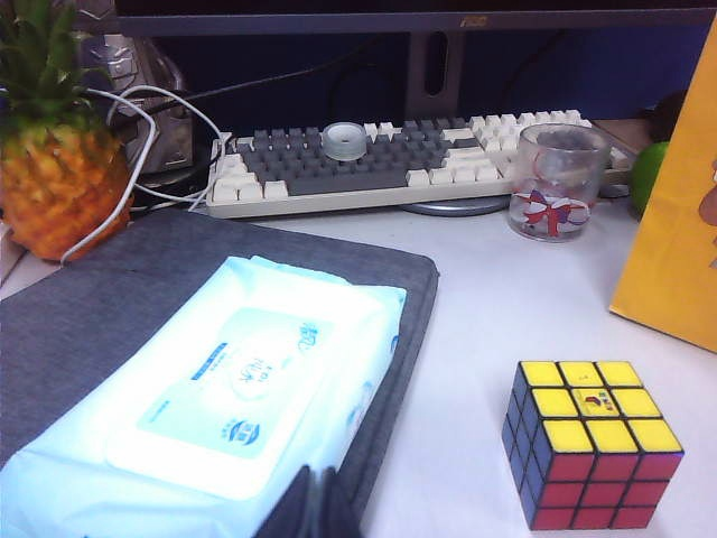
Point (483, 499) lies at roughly 0.260 m from the camera.
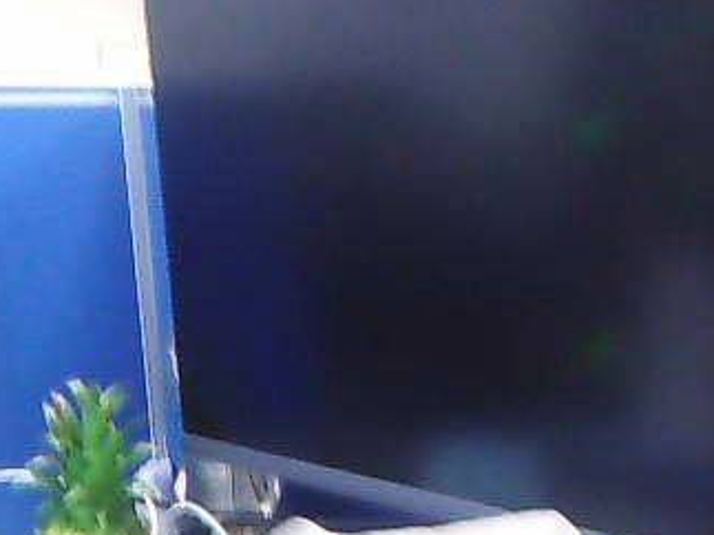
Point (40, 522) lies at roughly 0.777 m from the camera.
